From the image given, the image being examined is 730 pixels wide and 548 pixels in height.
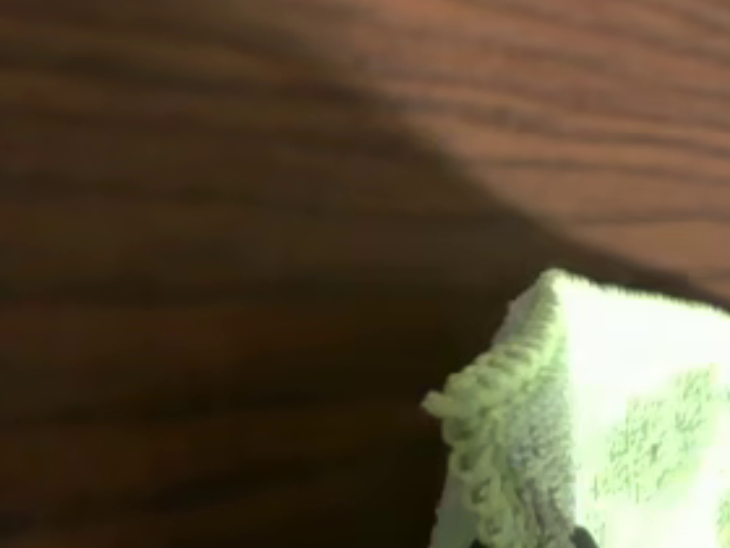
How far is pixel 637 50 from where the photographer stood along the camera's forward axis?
0.495ft

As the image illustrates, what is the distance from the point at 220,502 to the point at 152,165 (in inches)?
1.55

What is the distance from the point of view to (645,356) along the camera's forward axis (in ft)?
0.484

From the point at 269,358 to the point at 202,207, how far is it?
0.78 inches

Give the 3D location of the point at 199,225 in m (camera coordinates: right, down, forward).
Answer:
(-0.018, -0.006, 0.102)

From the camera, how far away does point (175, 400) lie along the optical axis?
100 millimetres

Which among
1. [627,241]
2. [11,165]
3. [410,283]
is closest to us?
[11,165]

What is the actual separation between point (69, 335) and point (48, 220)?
0.039 feet

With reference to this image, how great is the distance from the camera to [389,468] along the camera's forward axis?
0.388 ft

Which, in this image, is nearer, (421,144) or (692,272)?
(421,144)

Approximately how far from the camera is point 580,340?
135 millimetres

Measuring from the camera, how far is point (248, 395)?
105 millimetres

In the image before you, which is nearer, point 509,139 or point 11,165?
point 11,165

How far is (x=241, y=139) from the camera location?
0.105m

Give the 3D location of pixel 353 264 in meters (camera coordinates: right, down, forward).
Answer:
(-0.001, -0.001, 0.114)

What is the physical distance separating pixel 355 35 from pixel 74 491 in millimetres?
64

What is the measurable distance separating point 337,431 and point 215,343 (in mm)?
21

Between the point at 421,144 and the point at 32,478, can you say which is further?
the point at 421,144

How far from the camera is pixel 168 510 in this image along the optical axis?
3.93 inches

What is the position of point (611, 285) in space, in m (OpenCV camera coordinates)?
(0.044, 0.002, 0.147)

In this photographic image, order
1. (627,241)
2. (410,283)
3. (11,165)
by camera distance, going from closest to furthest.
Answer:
(11,165)
(410,283)
(627,241)

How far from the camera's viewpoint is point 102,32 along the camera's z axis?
3.74 inches

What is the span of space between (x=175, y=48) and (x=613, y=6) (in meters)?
0.083
